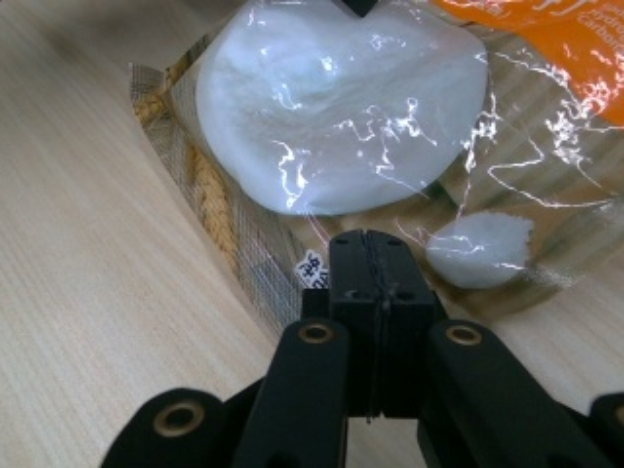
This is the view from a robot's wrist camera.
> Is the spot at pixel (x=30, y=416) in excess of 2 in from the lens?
yes
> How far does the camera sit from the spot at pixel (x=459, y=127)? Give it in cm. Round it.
Approximately 12 cm.
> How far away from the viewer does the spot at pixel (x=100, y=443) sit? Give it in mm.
Estimated at 119 mm.
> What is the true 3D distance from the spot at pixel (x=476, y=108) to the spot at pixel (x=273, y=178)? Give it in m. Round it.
Close to 0.06 m.
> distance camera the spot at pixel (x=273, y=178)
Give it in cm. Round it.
10 cm.
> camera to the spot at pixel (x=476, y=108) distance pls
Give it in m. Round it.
Maybe 0.12 m.
